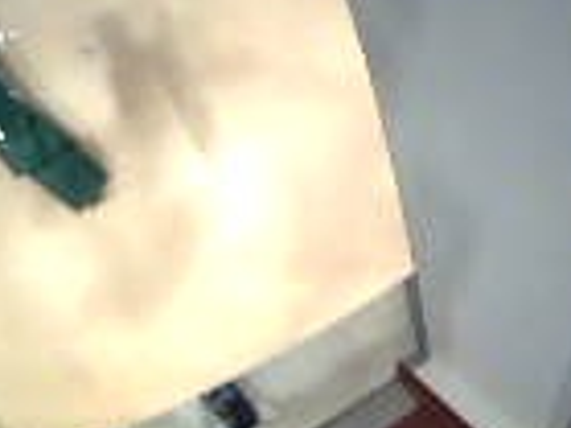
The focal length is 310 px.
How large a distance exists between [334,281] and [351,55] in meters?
0.22

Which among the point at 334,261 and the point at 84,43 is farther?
the point at 334,261

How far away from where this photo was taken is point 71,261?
0.22 m

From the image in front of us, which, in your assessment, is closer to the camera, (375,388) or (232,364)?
(232,364)

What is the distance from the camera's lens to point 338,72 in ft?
0.87

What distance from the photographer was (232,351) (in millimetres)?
287

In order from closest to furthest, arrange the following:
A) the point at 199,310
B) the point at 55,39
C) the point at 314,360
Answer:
the point at 55,39 → the point at 199,310 → the point at 314,360

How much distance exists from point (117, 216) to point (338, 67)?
0.23 metres

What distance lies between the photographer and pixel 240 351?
291 millimetres

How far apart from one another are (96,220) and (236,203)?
4.45 inches

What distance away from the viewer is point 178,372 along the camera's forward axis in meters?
0.27

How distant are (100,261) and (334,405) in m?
1.63

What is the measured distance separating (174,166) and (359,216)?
0.593ft

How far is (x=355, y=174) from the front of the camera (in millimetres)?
294

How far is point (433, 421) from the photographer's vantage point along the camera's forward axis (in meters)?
1.22

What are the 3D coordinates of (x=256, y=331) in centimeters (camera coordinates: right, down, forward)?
(-2.9, 11.5, 29.2)

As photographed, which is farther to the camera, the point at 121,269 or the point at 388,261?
the point at 388,261

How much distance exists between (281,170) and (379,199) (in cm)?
11.5

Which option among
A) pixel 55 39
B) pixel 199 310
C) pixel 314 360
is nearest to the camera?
pixel 55 39

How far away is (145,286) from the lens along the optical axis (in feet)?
0.80

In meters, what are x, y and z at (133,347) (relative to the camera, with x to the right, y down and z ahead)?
(-0.140, 0.120, 0.252)

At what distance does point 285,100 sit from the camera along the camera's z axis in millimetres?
253

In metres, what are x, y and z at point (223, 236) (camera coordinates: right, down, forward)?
(-0.053, 0.019, 0.259)
